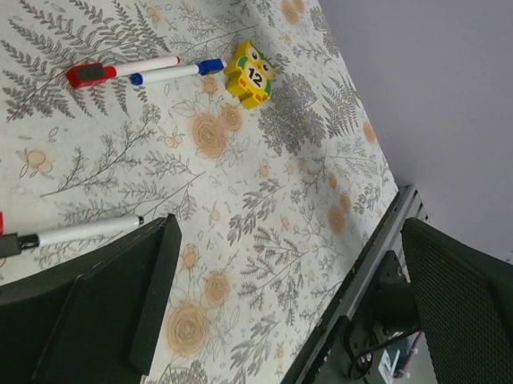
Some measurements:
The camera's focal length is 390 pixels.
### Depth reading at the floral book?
This image doesn't seem to have a floral book in it.

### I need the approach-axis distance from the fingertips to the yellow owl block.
10.7 inches ahead.

